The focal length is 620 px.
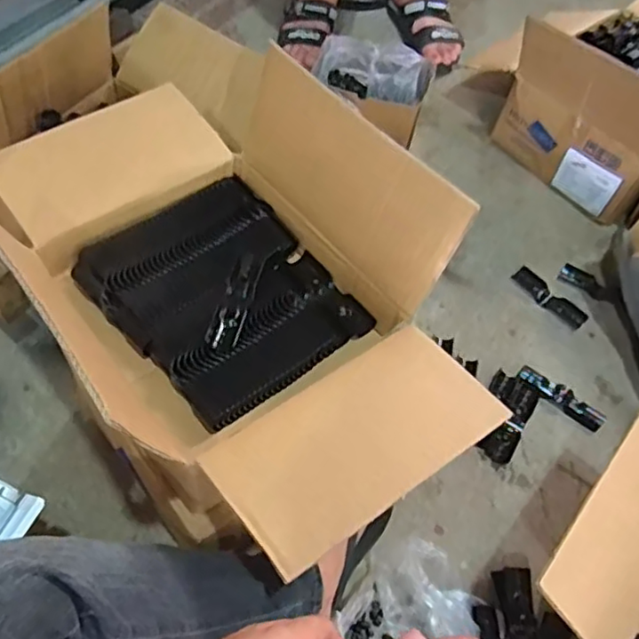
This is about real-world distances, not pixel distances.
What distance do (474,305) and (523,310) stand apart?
82 millimetres

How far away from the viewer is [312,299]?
2.314 ft

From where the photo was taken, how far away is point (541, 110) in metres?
1.109

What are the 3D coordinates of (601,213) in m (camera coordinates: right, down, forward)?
(0.478, -0.174, 1.125)

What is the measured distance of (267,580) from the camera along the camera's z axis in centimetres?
57.6

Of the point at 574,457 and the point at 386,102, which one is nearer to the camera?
the point at 574,457

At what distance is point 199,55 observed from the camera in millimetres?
962

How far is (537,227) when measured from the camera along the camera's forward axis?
1.120 m

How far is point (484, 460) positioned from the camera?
2.820 feet

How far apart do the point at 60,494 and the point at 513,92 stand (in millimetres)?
986

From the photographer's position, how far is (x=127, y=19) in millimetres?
1276

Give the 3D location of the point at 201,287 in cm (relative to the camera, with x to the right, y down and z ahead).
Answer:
(-12.9, -3.2, 66.4)

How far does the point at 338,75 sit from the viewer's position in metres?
1.233

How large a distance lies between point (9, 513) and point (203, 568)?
19.6cm

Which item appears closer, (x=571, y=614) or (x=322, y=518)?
(x=322, y=518)

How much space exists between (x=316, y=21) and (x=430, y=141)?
13.35 inches

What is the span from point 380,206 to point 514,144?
2.188 ft

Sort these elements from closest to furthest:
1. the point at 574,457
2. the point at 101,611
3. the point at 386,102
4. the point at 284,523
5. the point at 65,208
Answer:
the point at 101,611 → the point at 284,523 → the point at 65,208 → the point at 574,457 → the point at 386,102

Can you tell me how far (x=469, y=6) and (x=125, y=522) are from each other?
1320 mm

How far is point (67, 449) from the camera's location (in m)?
0.791

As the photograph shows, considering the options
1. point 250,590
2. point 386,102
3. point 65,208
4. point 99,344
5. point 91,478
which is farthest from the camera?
point 386,102

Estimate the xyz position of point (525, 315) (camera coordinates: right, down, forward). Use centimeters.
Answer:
(32.5, -0.1, 102.1)
